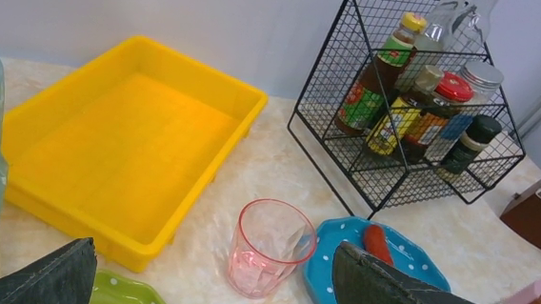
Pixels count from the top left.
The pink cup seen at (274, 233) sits thirty-three centimetres from the gripper's fingertips.
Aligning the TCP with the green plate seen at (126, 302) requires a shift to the left.
